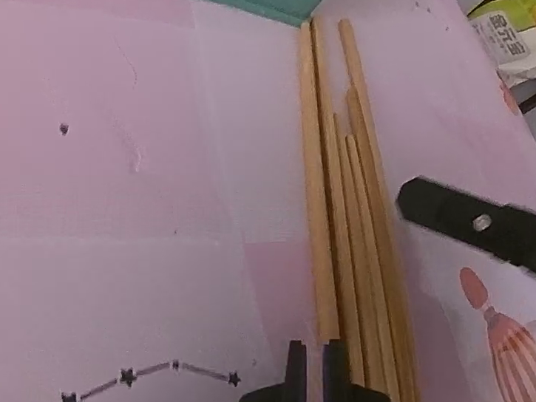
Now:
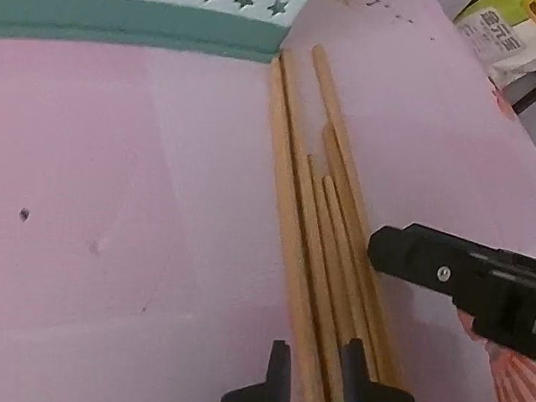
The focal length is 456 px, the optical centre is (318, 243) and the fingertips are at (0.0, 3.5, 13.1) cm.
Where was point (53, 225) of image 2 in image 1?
[91, 142]
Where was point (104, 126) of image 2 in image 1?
[146, 60]
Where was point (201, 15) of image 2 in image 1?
out of view
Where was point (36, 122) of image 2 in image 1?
[80, 47]
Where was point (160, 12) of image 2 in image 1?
out of view
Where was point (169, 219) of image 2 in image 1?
[204, 152]
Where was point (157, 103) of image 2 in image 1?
[196, 46]
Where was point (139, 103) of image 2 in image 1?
[179, 43]
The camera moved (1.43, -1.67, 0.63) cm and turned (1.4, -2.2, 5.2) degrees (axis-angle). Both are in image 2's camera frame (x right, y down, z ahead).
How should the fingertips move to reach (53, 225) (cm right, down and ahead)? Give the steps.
In image 1: (91, 142)
Lens distortion: too large to triangulate
Estimated depth ≈ 12.6 cm
Right of the camera ≈ -8.3 cm
Down from the camera ≈ -0.6 cm
From the fingertips = (right, down, depth) - fingertips = (-8.3, -0.6, 12.6) - (0.0, 3.5, 13.1) = (-8.3, -4.1, -0.5) cm
Between the fingers? no
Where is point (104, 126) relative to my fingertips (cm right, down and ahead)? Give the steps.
In image 1: (146, 60)
Lens distortion: significant, but it mostly cancels in the depth
Without the rotation = (146, 60) rotated by (-1.4, 2.2, -5.2) degrees = (152, 90)
Disparity in x = 152 - 104 = 48 px
Pixels from centre = 152 - 318 = -166 px
Depth = (focal length × move right - pixels from centre × move ahead) / disparity = (456 × 1.43 - (-166) × 0.63) / 48 = (652.08 - (-104.58)) / 48 = 756.66 / 48 = 15.8 cm
Right of the camera ≈ -8.2 cm
Down from the camera ≈ -4.5 cm
From the fingertips = (right, down, depth) - fingertips = (-8.2, -4.5, 15.8) - (0.0, 3.5, 13.1) = (-8.2, -8.0, 2.7) cm
Between the fingers? no
